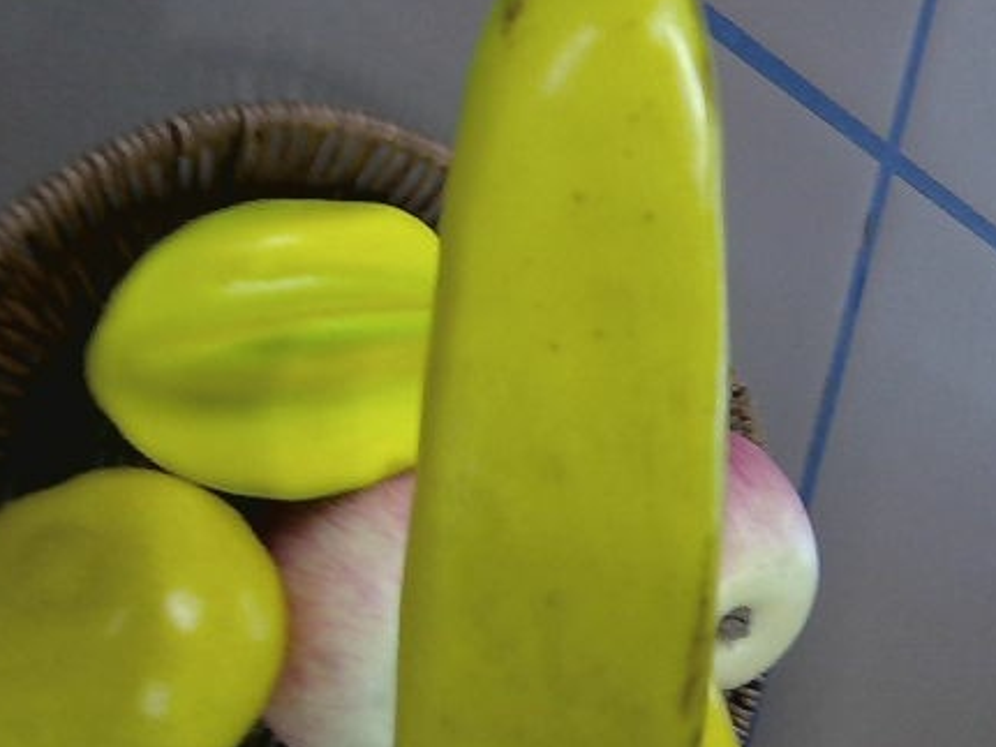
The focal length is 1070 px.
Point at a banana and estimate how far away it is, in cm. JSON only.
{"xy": [560, 586], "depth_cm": 10.7}
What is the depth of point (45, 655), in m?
0.21
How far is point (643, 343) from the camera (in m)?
0.11
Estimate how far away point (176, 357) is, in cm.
23.2
